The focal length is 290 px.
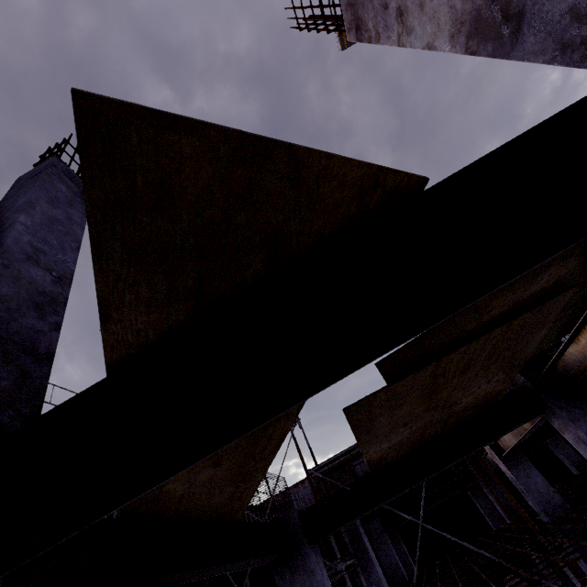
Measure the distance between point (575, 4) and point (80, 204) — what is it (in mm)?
5093

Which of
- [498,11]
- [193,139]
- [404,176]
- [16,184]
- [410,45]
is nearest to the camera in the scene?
[193,139]

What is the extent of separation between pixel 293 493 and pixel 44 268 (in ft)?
91.4

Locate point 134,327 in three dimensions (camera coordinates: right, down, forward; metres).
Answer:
(-0.61, 0.13, 1.12)

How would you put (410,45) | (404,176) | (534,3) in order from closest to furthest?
(404,176)
(534,3)
(410,45)

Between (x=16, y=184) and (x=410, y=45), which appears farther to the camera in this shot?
(x=16, y=184)

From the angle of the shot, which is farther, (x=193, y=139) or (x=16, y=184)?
(x=16, y=184)

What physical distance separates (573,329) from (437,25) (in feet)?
12.2

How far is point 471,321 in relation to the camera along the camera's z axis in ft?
7.98

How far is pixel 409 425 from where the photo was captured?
3629 mm

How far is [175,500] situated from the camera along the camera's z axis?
240cm

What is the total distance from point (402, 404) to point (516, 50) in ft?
10.6

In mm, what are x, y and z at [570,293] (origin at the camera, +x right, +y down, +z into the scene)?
(2538, 4, 2693)

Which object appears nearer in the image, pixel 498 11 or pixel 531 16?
pixel 531 16

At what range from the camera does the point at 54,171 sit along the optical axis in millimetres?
3719

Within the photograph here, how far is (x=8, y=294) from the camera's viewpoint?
2.20 metres

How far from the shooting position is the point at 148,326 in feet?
3.76

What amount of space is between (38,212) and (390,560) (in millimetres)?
15379

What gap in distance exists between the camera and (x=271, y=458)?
8.52ft

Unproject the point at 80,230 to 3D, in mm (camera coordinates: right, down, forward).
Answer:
(-2564, -755, 3529)

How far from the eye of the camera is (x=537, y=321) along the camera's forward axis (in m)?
2.85

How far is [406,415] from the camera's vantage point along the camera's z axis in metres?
3.32

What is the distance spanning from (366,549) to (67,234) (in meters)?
10.1
